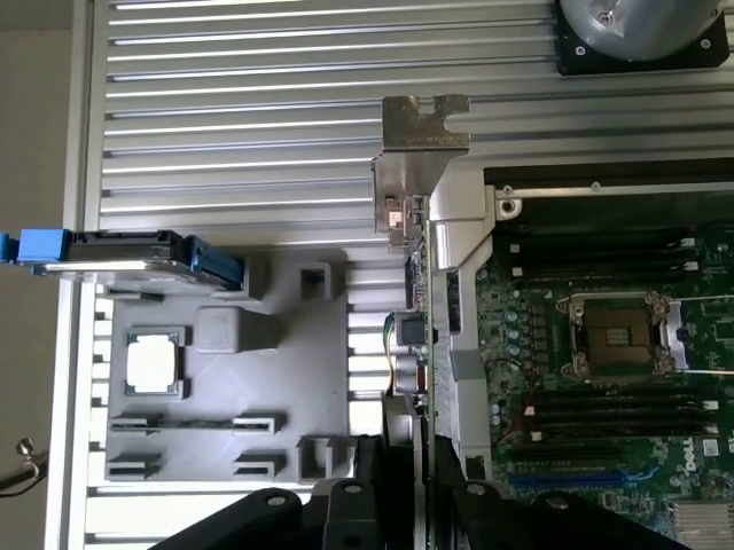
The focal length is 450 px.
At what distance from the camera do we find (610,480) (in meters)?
0.369

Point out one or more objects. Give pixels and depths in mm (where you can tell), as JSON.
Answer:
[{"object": "grey tray", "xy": [298, 343], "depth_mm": 411}, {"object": "gpu", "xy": [423, 149]}]

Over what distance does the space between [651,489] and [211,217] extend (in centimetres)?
45.8

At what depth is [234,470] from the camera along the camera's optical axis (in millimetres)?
378

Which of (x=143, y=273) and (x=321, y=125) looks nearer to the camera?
(x=143, y=273)

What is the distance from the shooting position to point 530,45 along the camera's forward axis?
449mm

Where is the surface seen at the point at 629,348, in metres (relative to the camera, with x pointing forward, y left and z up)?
(0.383, -0.225, -0.059)

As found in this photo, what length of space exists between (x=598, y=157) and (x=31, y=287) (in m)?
1.501

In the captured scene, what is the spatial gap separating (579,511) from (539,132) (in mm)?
410

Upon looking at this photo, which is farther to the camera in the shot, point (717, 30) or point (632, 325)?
point (717, 30)

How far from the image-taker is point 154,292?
0.390m

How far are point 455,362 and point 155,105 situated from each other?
0.401 metres

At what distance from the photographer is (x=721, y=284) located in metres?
0.389

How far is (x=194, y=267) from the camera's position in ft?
0.955

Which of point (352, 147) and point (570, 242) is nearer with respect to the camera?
point (570, 242)

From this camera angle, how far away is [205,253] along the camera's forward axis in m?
0.306

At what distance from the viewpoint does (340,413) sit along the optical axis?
1.320 feet

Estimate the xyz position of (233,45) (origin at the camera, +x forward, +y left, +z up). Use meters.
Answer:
(0.461, 0.137, 0.242)
